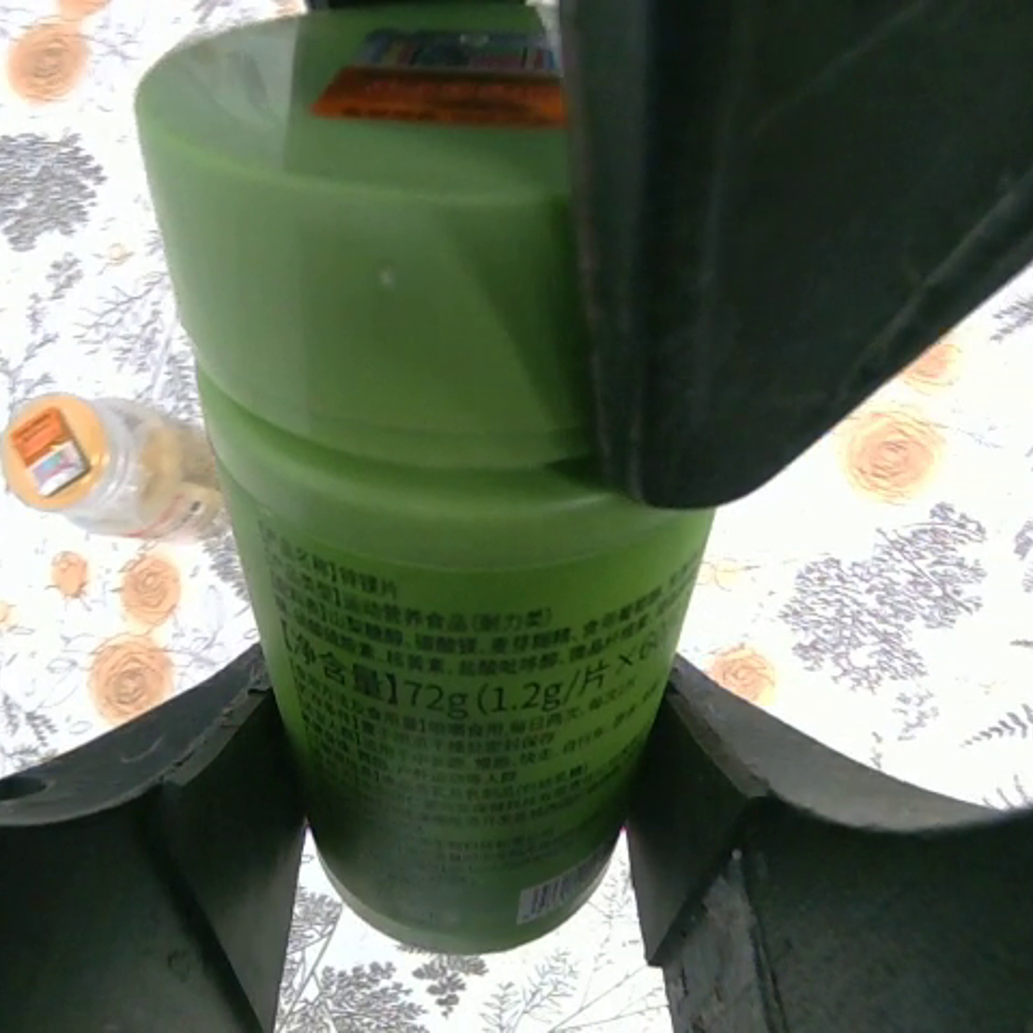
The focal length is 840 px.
The lid seen at (54, 442) has a width of 3.7 cm.
From the viewpoint of this photo, the bright green bottle seen at (470, 607) is 7.0 cm away.
